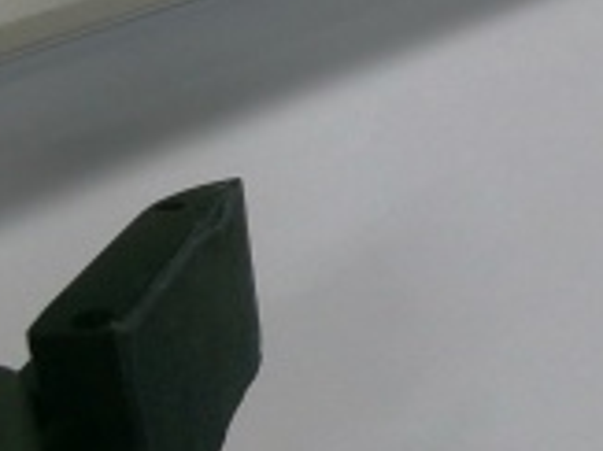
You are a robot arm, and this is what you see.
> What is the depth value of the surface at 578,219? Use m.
0.231
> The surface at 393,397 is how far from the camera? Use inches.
7.7
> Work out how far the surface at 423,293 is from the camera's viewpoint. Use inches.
8.3
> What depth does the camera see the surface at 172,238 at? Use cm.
9.4
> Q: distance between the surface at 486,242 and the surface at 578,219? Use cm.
3.2
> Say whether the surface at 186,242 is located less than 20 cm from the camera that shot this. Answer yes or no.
Yes
